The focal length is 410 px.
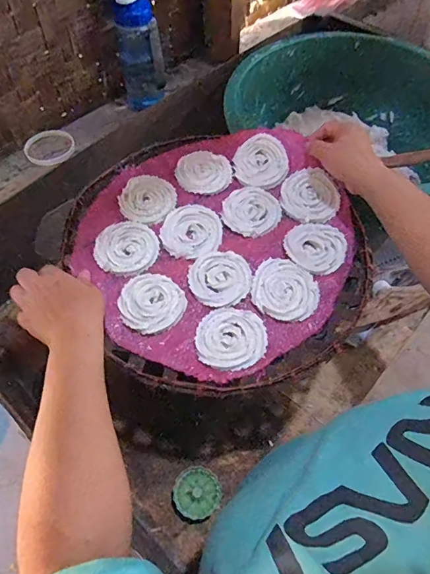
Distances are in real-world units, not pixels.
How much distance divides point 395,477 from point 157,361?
0.817ft

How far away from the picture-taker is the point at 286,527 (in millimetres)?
274

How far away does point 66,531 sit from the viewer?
0.272 m

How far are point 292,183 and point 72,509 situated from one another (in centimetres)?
45.3

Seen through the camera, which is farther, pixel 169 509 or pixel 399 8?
pixel 399 8

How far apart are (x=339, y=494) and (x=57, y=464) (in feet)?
0.675

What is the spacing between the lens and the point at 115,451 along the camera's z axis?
34.3 cm

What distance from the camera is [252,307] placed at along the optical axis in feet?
1.557

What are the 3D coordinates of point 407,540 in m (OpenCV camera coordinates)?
(0.110, 0.145, 0.236)

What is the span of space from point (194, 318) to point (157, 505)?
10.80 inches

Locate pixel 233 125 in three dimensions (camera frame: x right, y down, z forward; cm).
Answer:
(3.2, -27.5, 70.1)

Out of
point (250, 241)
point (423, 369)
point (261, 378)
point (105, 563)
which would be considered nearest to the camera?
point (105, 563)

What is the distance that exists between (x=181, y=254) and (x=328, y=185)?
0.214 m

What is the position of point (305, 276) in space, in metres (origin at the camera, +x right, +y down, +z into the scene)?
(0.107, -0.012, 0.489)

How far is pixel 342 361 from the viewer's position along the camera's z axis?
65.7 cm

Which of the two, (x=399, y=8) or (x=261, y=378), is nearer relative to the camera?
(x=261, y=378)

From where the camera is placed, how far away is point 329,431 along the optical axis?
0.369 m

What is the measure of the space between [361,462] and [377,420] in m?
0.043

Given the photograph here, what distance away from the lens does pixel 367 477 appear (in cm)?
29.8

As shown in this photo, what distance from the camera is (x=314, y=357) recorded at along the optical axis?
455mm

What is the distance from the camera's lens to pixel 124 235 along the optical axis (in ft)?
1.715

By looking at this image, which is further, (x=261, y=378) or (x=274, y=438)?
(x=274, y=438)

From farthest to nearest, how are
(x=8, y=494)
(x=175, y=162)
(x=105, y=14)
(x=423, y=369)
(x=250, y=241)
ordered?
(x=423, y=369), (x=105, y=14), (x=175, y=162), (x=250, y=241), (x=8, y=494)
